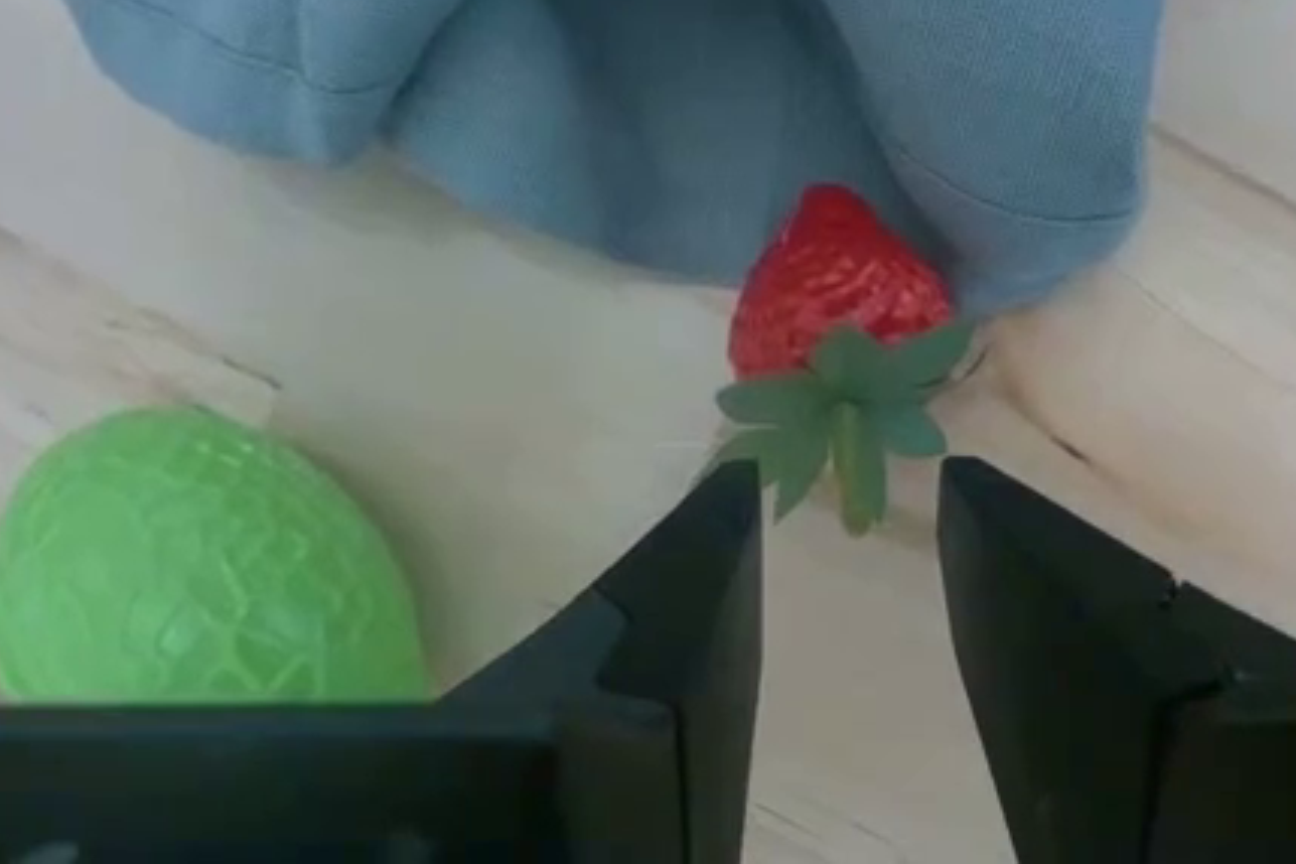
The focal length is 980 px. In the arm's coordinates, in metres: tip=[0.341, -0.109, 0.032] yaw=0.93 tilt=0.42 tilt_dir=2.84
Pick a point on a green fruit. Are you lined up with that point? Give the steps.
Green fruit: at (197, 578)
Going straight down, the gripper lands at: (866, 464)
Error right in the picture ≈ -0.083 m
Error up in the picture ≈ -0.013 m
Picture right, in the arm's axes = (cos(yaw), sin(yaw)) = (cos(0.93), sin(0.93)) = (0.598, 0.802)
Picture up, in the arm's axes = (-sin(yaw), cos(yaw)) = (-0.802, 0.598)
Move = error right × picture right + error up × picture up = -0.083 × (0.598, 0.802) + (-0.013) × (-0.802, 0.598) = (-0.039, -0.074) m
Goal = tip + move = (0.341, -0.109) + (-0.039, -0.074) = (0.302, -0.183) m
Length of the move = √((-0.039)² + (-0.074)²) = 0.084 m
Lined up (within 0.02 m)? 0.084 ≥ 0.02, so no
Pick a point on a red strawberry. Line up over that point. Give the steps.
Red strawberry: at (829, 297)
Going straight down, the gripper lands at: (866, 464)
Error right in the picture ≈ -0.005 m
Error up in the picture ≈ 0.023 m
Picture right, in the arm's axes = (cos(yaw), sin(yaw)) = (cos(0.93), sin(0.93)) = (0.598, 0.802)
Picture up, in the arm's axes = (-sin(yaw), cos(yaw)) = (-0.802, 0.598)
Move = error right × picture right + error up × picture up = -0.005 × (0.598, 0.802) + 0.023 × (-0.802, 0.598) = (-0.021, 0.010) m
Goal = tip + move = (0.341, -0.109) + (-0.021, 0.010) = (0.320, -0.099) m
Length of the move = √((-0.021)² + 0.010²) = 0.023 m
Already lined up (within 0.02 m)? 0.023 ≥ 0.02, so no
